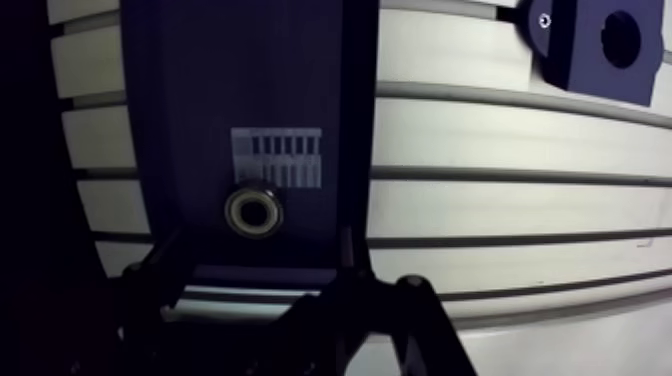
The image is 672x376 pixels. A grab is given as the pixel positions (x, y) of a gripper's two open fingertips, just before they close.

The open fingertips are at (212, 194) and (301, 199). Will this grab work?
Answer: Yes

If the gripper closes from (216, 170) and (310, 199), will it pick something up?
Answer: No

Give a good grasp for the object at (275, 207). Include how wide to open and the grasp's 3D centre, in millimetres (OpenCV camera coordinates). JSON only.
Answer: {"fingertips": [[211, 189], [300, 222]], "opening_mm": 56, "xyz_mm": [-45, 5, 224]}

